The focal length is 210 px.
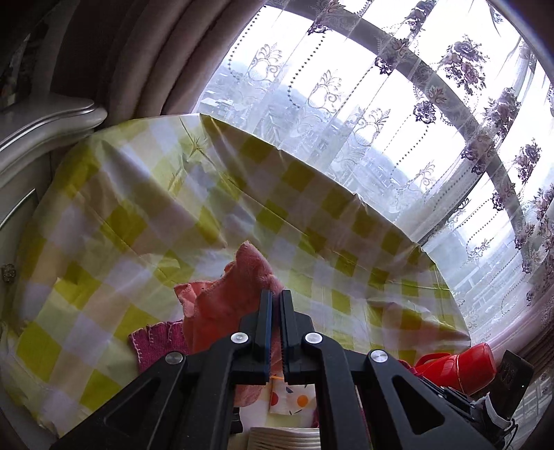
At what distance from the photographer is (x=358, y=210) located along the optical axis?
1.655 feet

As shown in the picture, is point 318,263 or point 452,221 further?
point 452,221

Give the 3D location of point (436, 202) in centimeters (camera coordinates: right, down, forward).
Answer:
(46.8, -10.5, 47.5)

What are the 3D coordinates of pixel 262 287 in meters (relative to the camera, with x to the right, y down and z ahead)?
(-0.006, 0.029, 0.124)

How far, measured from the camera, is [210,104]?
42.8cm

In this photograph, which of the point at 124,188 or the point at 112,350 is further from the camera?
the point at 124,188

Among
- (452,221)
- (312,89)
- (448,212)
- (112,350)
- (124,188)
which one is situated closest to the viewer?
(112,350)

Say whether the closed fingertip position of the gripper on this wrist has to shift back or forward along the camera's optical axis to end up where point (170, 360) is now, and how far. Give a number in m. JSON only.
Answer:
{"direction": "back", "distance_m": 0.069}

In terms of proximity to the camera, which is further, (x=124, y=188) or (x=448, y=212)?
(x=448, y=212)

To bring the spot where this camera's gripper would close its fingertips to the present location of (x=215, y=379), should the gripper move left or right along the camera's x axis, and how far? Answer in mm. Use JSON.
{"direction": "left", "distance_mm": 18}

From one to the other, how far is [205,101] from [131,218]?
356 mm

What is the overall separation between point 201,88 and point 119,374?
48.4 centimetres

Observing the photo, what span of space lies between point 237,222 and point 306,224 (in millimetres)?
166

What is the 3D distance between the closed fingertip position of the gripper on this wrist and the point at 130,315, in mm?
221

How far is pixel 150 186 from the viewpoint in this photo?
0.25 meters

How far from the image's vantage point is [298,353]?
74 mm

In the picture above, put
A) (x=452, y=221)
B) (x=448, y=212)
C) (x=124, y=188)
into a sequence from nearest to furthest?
(x=124, y=188)
(x=448, y=212)
(x=452, y=221)

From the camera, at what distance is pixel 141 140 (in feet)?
0.77

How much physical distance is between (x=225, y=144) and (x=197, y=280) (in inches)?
11.41

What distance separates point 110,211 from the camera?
21.2 centimetres

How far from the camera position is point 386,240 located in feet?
1.75

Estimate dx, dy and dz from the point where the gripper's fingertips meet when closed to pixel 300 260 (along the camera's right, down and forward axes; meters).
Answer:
(0.061, 0.013, 0.341)

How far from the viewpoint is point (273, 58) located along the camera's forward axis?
1.146ft

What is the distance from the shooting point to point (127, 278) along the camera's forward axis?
23.9cm

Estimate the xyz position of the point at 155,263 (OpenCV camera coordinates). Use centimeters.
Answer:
(-17.7, 3.7, 28.4)

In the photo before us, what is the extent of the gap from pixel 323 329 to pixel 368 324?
0.15 meters

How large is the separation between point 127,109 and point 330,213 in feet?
1.53
